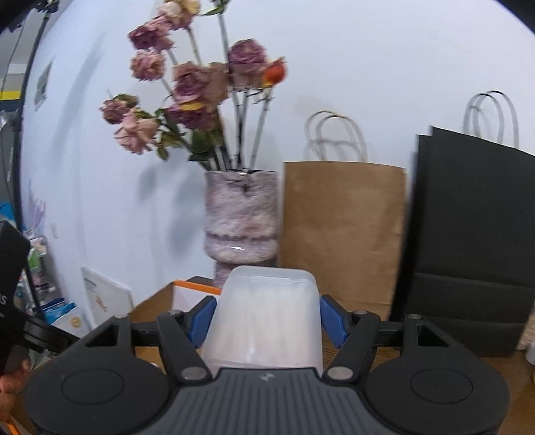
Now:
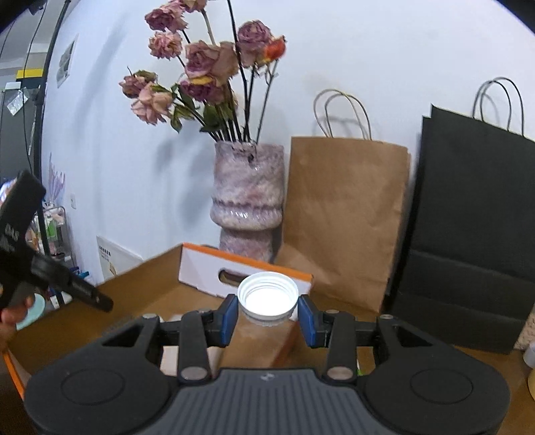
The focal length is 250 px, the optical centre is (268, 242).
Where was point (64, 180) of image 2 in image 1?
[44, 208]
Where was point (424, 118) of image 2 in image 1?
[419, 137]
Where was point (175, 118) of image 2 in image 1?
[162, 147]
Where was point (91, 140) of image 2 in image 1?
[71, 167]
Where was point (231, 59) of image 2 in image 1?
[222, 81]
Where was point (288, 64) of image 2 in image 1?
hidden
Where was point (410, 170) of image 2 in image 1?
[407, 191]
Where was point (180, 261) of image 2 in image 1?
[176, 300]
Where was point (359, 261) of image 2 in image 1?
[362, 287]
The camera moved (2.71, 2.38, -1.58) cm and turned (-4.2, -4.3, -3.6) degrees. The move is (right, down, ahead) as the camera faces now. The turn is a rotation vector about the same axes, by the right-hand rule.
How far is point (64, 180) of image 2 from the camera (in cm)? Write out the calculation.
In image 1: (44, 208)
Lens distortion: too large to triangulate
Estimated depth ≈ 118.3 cm
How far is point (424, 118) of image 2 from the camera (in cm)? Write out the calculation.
In image 1: (419, 137)
Lens distortion: too large to triangulate
Estimated depth ≈ 29.9 cm
